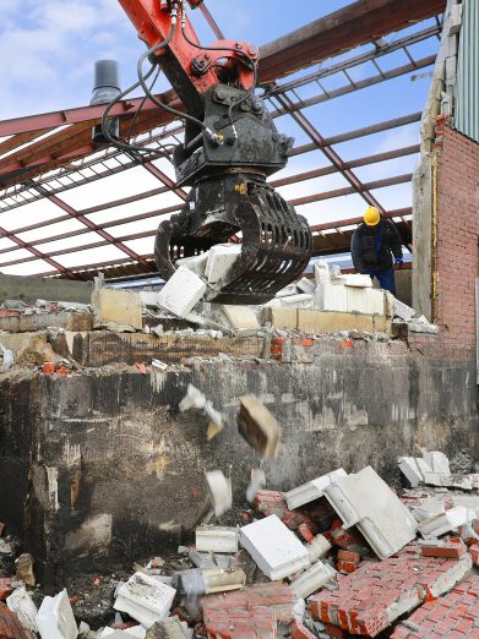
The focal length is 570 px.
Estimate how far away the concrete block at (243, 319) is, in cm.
445.9
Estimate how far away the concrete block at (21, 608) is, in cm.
278.7
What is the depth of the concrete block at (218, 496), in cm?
373.4
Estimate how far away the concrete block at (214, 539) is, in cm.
335.0
